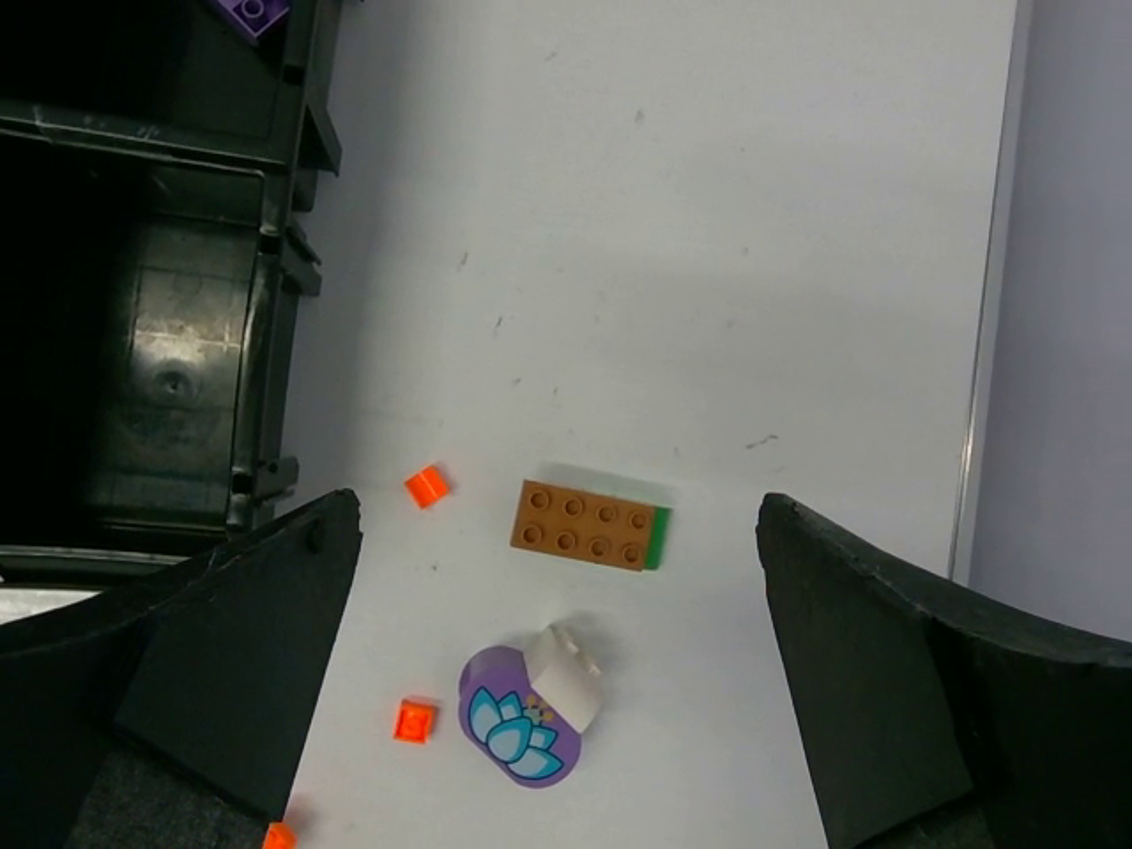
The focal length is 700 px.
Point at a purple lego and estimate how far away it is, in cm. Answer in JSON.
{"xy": [513, 726], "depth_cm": 31.3}
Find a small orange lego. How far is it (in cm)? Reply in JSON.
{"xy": [427, 485], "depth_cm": 33.6}
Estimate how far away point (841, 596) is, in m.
0.101
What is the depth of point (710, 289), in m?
0.367
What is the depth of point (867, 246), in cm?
38.3
